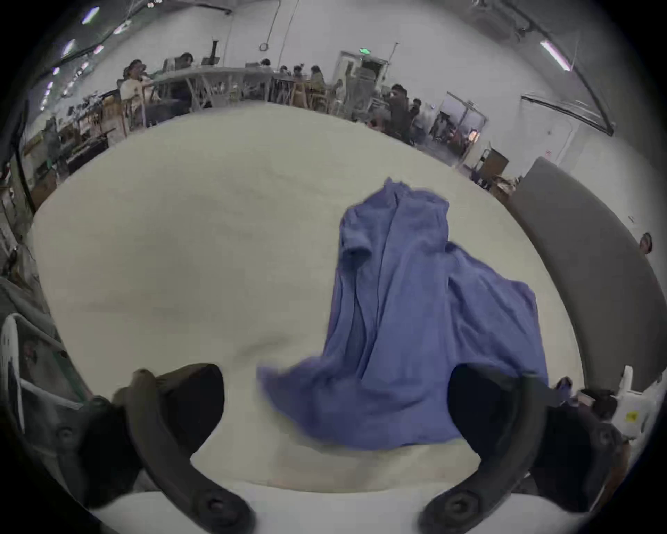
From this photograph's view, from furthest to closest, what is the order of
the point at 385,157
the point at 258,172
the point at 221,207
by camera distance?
the point at 385,157
the point at 258,172
the point at 221,207

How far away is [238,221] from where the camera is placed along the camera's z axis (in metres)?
0.250

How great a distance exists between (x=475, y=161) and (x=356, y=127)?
708.6cm

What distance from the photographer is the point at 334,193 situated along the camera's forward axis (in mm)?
357

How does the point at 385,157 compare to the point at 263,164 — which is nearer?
the point at 263,164

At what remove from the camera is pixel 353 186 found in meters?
0.399

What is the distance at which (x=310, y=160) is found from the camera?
433 millimetres

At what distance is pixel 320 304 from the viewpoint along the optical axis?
0.689ft

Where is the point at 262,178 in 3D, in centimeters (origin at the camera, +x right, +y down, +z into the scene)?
(-13.4, -16.7, 33.2)

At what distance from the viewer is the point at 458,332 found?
0.234m

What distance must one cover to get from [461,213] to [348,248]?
48.6cm

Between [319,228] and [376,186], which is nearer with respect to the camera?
[319,228]

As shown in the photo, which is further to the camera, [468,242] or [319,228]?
[468,242]

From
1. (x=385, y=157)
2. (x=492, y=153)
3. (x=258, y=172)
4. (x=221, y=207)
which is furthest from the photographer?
(x=492, y=153)

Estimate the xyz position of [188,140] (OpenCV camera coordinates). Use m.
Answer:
(-0.429, -0.375, 0.399)

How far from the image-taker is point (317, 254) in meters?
0.251

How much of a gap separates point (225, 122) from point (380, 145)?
2.170 ft

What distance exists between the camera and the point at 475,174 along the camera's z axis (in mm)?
4057

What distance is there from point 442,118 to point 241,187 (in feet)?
24.586

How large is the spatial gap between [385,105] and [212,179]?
4.166 m

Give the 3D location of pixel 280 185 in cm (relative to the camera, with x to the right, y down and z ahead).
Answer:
(-9.7, -14.7, 32.8)

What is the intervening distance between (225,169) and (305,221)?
8.66 inches

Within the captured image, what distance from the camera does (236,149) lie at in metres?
0.396
